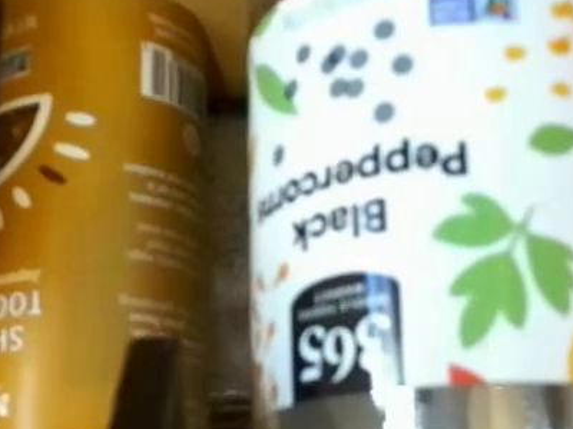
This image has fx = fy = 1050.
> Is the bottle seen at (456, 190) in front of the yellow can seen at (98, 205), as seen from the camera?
Yes.
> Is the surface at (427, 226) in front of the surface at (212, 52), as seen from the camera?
Yes.
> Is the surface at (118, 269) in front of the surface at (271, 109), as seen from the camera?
No.
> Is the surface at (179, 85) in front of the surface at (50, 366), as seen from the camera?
No.
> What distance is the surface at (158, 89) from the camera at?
Approx. 21.5 centimetres.
